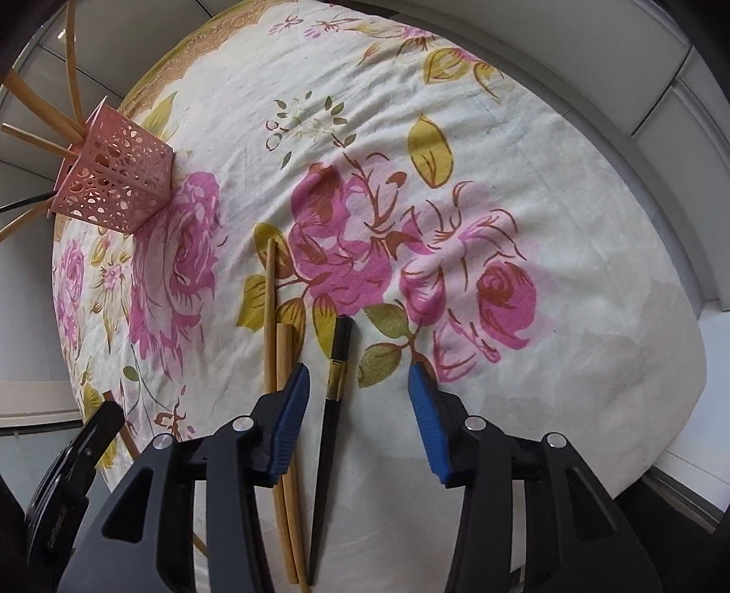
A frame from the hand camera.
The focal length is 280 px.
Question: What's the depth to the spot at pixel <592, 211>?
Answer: 10.5 cm

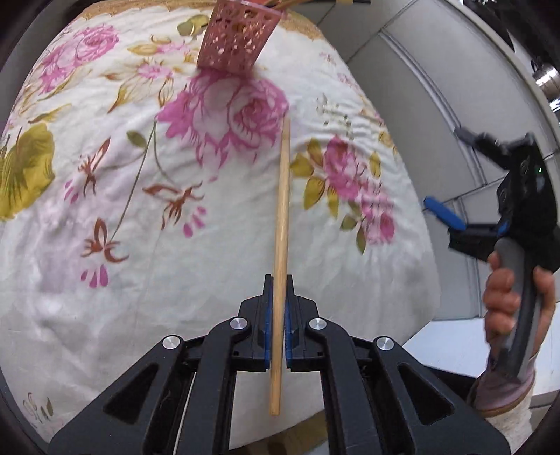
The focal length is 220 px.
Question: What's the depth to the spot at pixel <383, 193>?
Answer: 23.2 cm

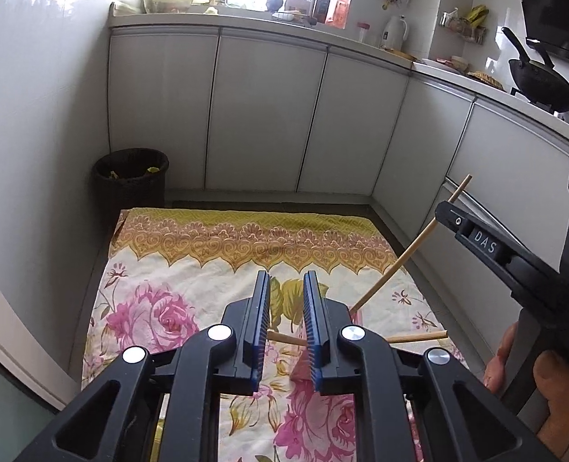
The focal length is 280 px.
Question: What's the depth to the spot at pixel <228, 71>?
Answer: 83.3 cm

